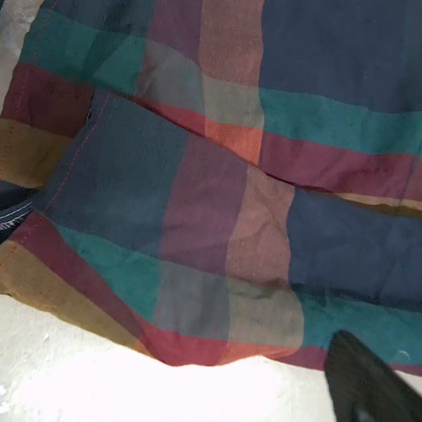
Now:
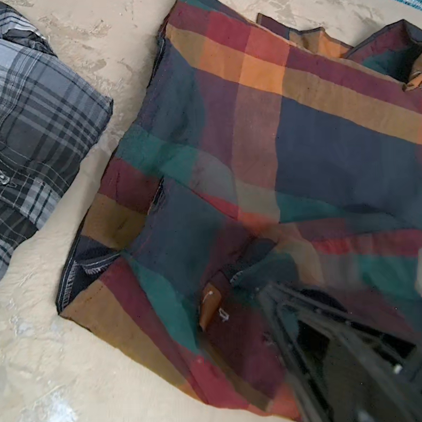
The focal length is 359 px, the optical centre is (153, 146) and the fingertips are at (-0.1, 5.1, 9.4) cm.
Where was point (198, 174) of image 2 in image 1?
[149, 76]
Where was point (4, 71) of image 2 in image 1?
out of view
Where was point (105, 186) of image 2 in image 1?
[11, 106]
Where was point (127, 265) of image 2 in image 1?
[47, 219]
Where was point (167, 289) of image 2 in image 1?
[106, 243]
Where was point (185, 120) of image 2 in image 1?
out of view
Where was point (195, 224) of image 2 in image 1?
[139, 155]
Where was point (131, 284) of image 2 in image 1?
[56, 240]
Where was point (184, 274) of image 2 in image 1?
[128, 222]
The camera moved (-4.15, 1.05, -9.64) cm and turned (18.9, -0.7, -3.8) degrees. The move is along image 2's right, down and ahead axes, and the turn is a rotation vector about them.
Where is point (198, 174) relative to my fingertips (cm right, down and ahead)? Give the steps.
In image 1: (149, 76)
Lens distortion: small
Without the rotation = (149, 76) rotated by (-18.9, 0.7, 3.8) degrees = (154, 196)
Disparity in x = 154 - 198 = -44 px
Pixels from centre = 154 - 153 = 1 px
Depth = (focal length · move right - pixels from centre · move ahead) / disparity = (359 · (-4.15) - 1 · (-9.64)) / (-44) = (-1489.85 - (-9.64)) / (-44) = -1480.21 / (-44) = 33.6 cm
Right of the camera = (x - centre x) · depth / focal length = (198 - 153) · 33.6 / 359 = 4.2 cm
Down from the camera = (y - centre y) · depth / focal length = (174 - 146) · 33.6 / 359 = 2.6 cm
From the fingertips = (right, down, depth) - fingertips = (4.2, 2.6, 33.6) - (-0.1, 5.1, 9.4) = (4.3, -2.5, 24.2) cm
Between the fingers? no
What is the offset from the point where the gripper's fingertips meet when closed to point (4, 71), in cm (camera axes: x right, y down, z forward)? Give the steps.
In image 1: out of view, so can't triangulate
Depth by eye ≈ 27.6 cm
Right of the camera ≈ -11.5 cm
Down from the camera ≈ -5.3 cm
From the fingertips = (right, down, depth) - fingertips = (-11.5, -5.3, 27.6) - (-0.1, 5.1, 9.4) = (-11.4, -10.4, 18.2) cm
Between the fingers? no
